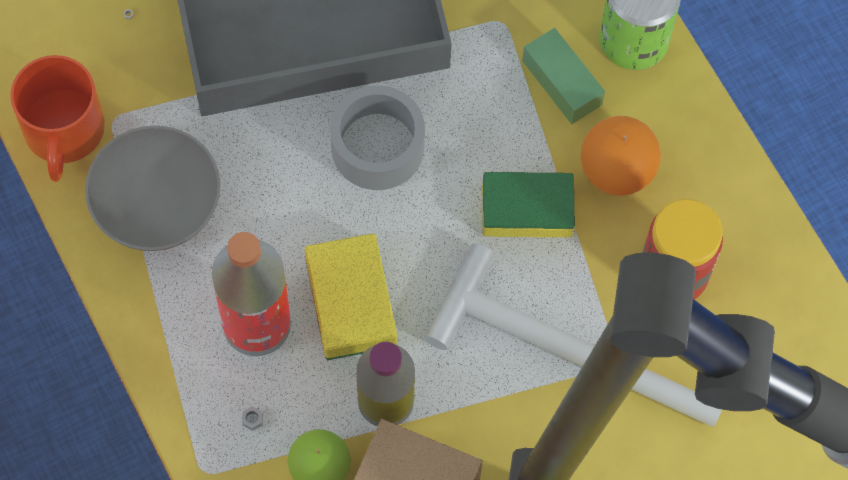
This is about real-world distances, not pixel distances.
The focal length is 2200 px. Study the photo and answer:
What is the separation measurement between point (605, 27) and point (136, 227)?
1.720 ft

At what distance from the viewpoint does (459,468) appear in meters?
2.085

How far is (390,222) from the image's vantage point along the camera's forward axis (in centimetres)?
225.1

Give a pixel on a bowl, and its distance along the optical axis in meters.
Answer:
(152, 188), 2.256 meters

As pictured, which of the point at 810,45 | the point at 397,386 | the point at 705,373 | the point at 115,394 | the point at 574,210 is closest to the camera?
the point at 705,373

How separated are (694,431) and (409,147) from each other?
1.322 feet

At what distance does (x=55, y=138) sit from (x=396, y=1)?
396 millimetres

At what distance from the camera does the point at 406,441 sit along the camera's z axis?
6.870 ft

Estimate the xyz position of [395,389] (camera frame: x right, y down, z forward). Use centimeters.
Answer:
(-2.7, 14.1, 207.6)

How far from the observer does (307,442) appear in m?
2.110

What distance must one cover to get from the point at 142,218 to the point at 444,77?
1.144ft

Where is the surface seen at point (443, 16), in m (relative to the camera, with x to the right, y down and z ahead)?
(0.020, -0.230, 2.271)

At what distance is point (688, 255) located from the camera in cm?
211.5

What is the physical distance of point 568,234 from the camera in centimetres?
223.7

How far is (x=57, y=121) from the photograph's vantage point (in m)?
2.283

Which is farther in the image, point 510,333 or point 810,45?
point 810,45

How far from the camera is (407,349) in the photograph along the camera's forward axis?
2.202m

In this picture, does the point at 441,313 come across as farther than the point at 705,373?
Yes
